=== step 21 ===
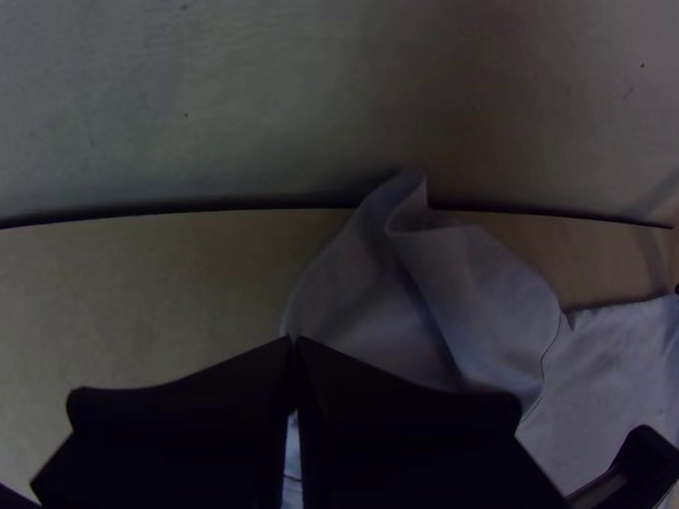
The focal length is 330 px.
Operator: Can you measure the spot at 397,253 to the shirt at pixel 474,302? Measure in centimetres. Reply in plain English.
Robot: Around 5 cm, point to point.
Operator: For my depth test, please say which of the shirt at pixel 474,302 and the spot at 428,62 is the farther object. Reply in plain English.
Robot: It's the shirt at pixel 474,302.
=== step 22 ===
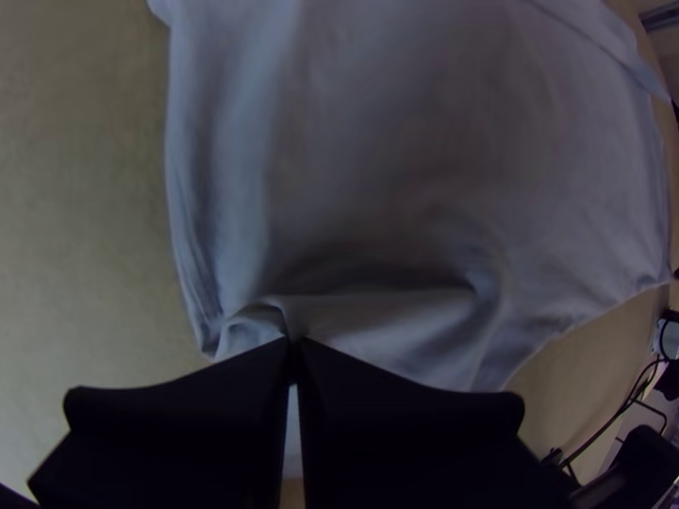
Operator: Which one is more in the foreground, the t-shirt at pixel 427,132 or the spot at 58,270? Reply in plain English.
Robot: The spot at 58,270, by the look of it.
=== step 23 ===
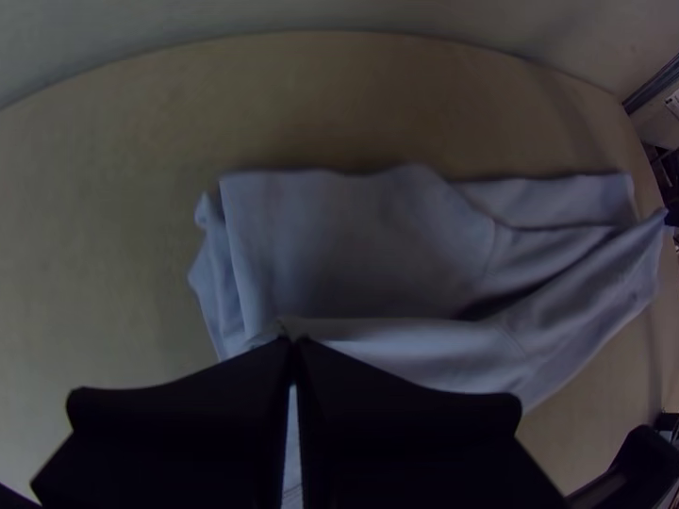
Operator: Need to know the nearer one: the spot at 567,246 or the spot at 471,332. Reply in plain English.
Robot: The closer one is the spot at 471,332.
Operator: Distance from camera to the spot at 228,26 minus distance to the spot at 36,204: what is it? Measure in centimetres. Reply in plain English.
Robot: The spot at 228,26 is 8 cm farther back.
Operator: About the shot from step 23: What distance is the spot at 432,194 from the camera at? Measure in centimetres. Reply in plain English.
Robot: Depth: 23 cm.
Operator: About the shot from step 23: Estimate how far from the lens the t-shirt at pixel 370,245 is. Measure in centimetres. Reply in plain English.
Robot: Estimated at 20 cm.
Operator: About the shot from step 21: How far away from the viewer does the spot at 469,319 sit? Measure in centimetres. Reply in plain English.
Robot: 16 cm.
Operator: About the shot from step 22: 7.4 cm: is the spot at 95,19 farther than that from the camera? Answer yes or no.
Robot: Yes
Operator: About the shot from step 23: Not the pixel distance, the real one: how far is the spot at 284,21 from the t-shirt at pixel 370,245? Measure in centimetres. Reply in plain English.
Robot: Close to 26 cm.
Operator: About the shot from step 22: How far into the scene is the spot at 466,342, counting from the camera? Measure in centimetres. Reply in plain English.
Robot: It's about 17 cm away.
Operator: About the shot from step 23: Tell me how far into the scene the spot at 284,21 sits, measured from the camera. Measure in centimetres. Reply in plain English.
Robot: Roughly 27 cm from the viewpoint.
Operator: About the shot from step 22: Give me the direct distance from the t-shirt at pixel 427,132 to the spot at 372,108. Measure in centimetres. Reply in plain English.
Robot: 3 cm
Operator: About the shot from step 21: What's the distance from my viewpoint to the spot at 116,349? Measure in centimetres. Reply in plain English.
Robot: I'd say 12 cm.
